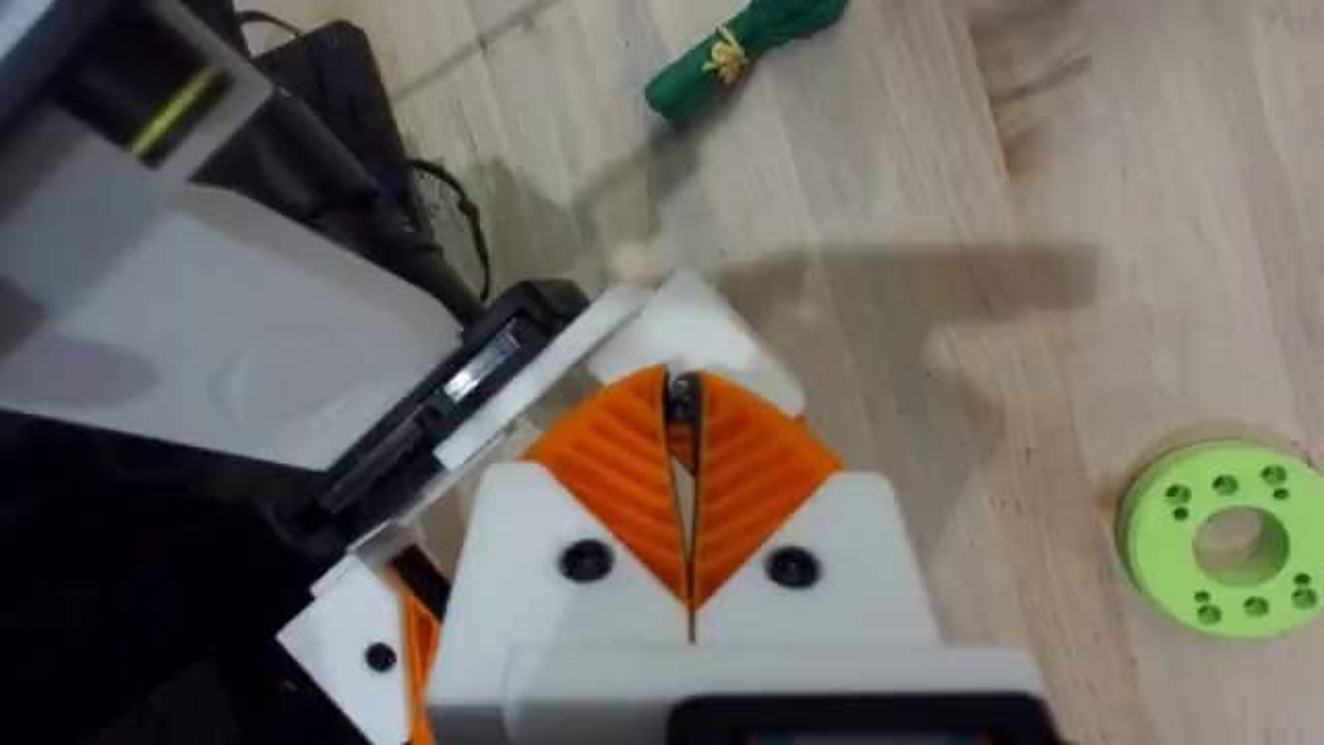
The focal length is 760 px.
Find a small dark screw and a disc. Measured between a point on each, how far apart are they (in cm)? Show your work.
Small dark screw: pixel (586, 559), depth ≈ 14.3 cm
Disc: pixel (1238, 586), depth ≈ 33.6 cm
Offset in the image plane ≈ 27.6 cm
Depth offset = 33.6 − 14.3 = 19.3 cm
Distance = √(offset in the image plane² + depth offset²) = √(27.6² + 19.3²) = 33.7 cm
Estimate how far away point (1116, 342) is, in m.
0.352
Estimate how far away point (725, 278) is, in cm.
38.3
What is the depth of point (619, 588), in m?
0.134
